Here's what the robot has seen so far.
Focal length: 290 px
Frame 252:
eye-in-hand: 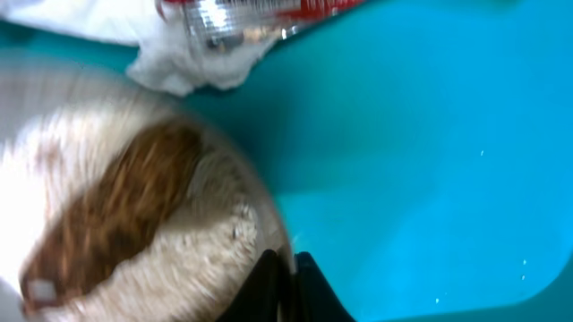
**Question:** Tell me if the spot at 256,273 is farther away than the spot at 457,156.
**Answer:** Nope.

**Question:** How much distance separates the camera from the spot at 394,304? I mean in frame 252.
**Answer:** 14.2 cm.

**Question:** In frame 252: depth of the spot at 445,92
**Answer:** 11.9 cm.

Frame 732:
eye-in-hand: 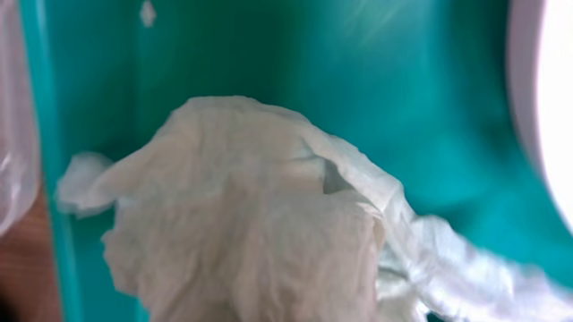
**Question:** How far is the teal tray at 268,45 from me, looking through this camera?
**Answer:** 7.3 cm.

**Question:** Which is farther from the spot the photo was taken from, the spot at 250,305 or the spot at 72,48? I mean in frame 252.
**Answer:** The spot at 72,48.

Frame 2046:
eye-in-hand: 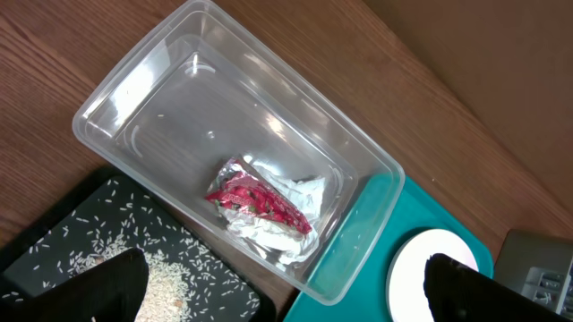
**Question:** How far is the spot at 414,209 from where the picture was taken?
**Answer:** 48.1 cm.

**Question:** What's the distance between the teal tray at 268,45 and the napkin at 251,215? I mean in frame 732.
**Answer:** 4.2 cm.

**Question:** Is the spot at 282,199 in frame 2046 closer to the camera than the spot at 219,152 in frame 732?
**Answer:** Nope.

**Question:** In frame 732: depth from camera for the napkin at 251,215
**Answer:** 6.7 cm.

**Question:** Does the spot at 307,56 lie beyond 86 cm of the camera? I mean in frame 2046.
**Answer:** Nope.

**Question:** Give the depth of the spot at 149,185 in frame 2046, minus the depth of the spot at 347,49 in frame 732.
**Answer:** 22.7 cm.

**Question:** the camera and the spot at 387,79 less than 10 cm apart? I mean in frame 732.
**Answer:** Yep.

